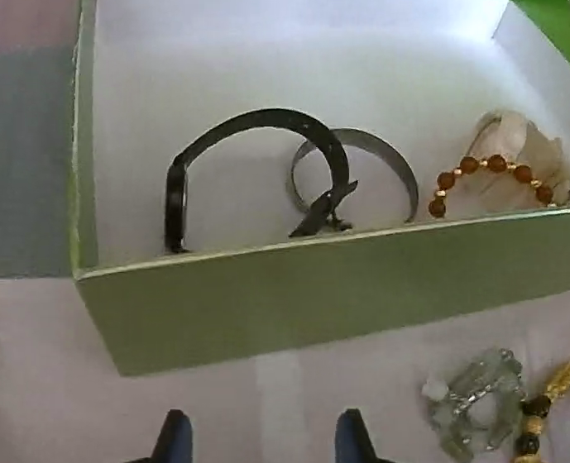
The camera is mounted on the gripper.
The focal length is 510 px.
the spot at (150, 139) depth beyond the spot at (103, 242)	1.3 inches
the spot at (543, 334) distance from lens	7.7 inches
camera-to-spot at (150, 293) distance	4.7 inches
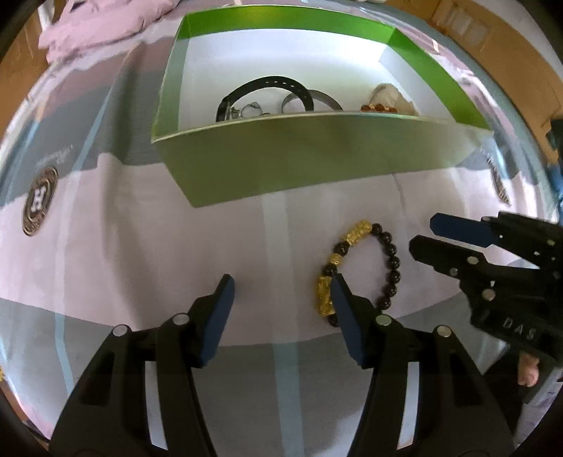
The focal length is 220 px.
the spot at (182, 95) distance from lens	6.6 inches
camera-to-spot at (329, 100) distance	7.0 inches
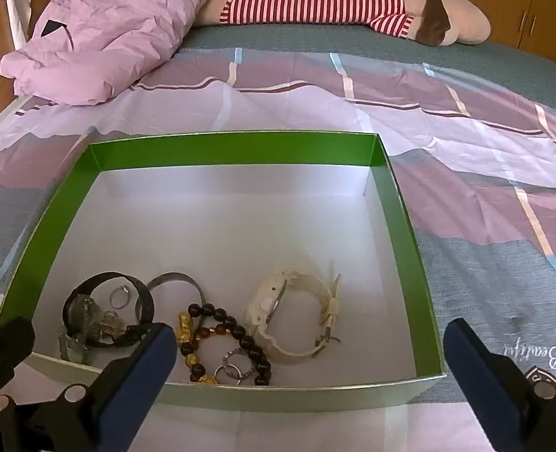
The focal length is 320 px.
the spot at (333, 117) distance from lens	15.6 inches
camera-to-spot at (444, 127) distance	15.7 inches
